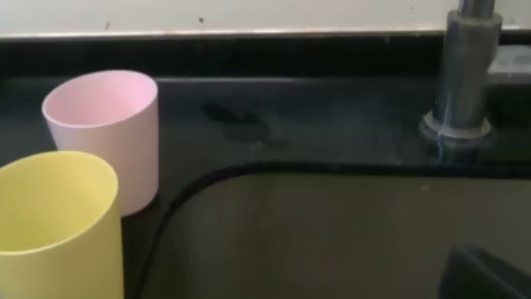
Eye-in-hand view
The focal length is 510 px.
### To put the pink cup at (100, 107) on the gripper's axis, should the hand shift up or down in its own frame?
In the end effector's frame, pointing straight at the pink cup at (100, 107) requires the gripper to move down.

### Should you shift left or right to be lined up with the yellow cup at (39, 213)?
The yellow cup at (39, 213)? left.

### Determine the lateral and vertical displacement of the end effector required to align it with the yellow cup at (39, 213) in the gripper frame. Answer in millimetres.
The gripper should go 89 mm to the left and 118 mm down.

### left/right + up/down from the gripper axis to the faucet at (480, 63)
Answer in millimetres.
The alignment correction needed for the faucet at (480, 63) in gripper coordinates is 193 mm to the right and 78 mm down.

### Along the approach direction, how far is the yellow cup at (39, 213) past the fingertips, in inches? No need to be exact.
Estimated 5 in.

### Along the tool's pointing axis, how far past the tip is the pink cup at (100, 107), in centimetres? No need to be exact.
The pink cup at (100, 107): 23 cm.

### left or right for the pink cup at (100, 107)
Should be left.

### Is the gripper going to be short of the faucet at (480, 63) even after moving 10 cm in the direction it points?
yes

